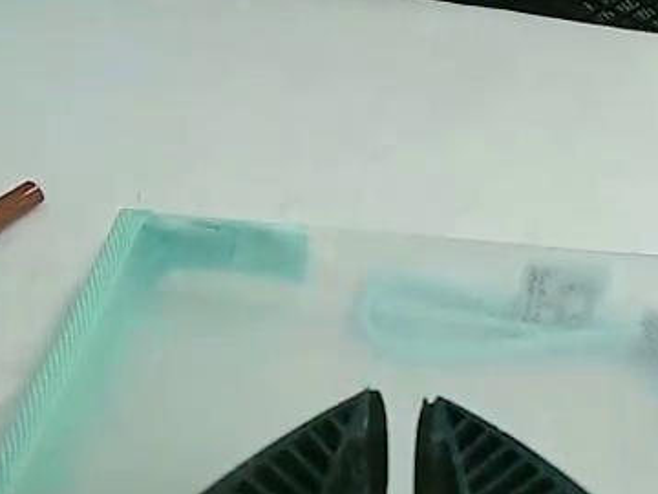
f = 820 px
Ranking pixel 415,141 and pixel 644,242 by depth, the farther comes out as pixel 415,141.
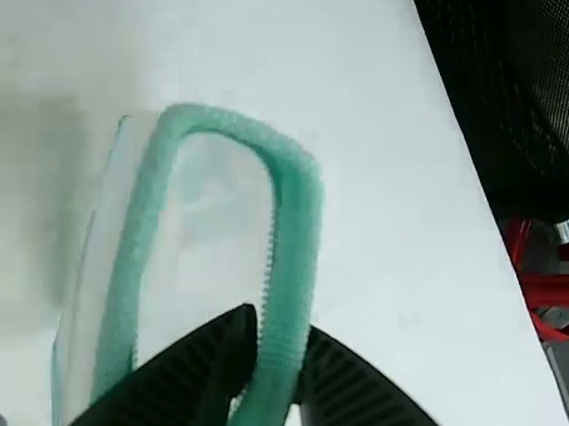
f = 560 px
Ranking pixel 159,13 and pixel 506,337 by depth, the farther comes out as pixel 506,337.
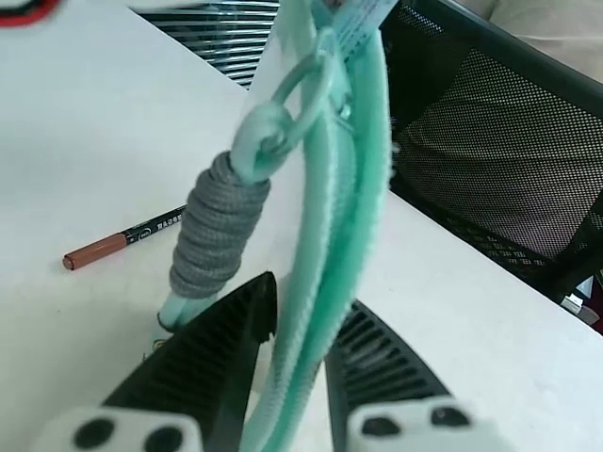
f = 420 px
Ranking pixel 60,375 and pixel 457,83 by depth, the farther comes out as pixel 457,83.
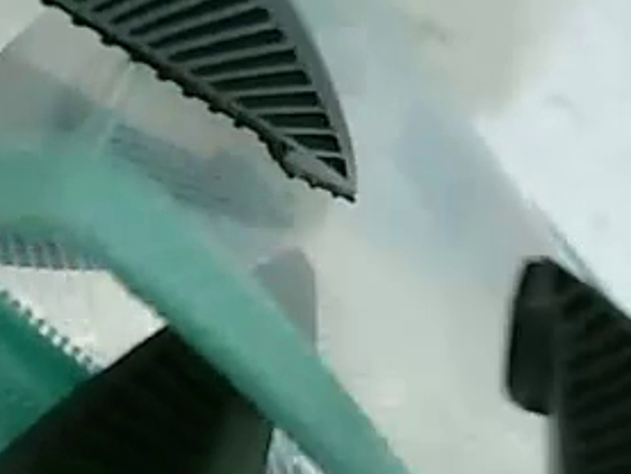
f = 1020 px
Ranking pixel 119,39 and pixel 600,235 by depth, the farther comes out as pixel 600,235.
